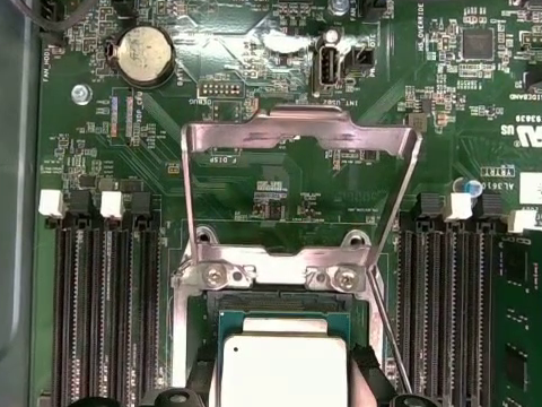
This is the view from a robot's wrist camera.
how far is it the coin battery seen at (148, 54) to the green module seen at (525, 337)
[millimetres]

Just about 156 millimetres.

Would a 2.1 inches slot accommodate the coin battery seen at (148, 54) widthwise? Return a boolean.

true

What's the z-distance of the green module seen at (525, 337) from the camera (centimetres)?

The camera is 14.0 centimetres from the green module seen at (525, 337).

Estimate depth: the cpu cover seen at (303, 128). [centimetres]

Approximately 16.3 centimetres.

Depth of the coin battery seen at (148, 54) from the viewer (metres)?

Maybe 0.160 metres.

